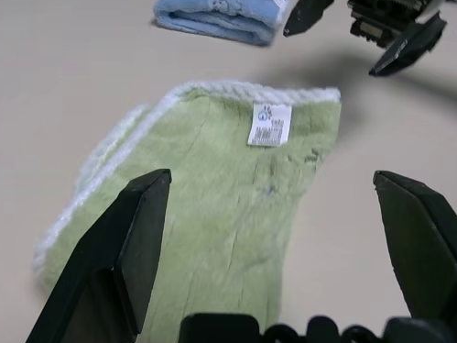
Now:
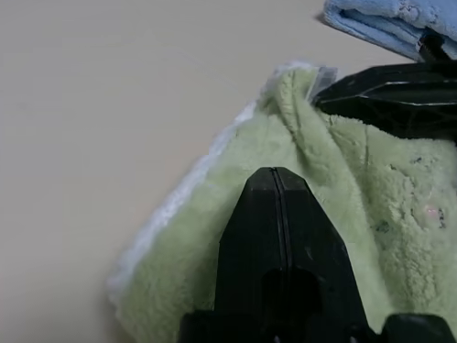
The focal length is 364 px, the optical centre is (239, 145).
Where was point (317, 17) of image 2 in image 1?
[152, 22]
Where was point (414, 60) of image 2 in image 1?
[238, 41]
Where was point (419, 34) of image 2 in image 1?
[234, 20]
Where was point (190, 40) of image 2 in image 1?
[36, 76]
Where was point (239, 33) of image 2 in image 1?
[82, 56]
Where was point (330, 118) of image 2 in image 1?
moved
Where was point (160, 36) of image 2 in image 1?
[6, 79]
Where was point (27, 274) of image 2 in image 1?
out of view
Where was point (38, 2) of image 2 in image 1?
out of view
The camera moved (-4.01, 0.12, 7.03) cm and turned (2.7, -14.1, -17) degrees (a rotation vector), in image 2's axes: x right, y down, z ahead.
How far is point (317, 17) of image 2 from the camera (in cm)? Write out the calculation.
In image 1: (152, 22)
Lens distortion: small
With the camera's turn undone = (152, 22) rotated by (-2.7, 14.1, 17) degrees = (278, 36)
Shift in x = 278 - 317 = -39 px
Pixels from centre = 278 - 239 = 39 px
Depth = (focal length × move right - pixels from centre × move ahead) / shift = (364 × (-4.01) - 39 × 7.03) / (-39) = (-1459.64 - 274.17) / (-39) = -1733.81 / (-39) = 44.5 cm
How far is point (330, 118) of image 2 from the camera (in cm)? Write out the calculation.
In image 1: it moved, so can't triangulate
Depth by eye ≈ 17.1 cm
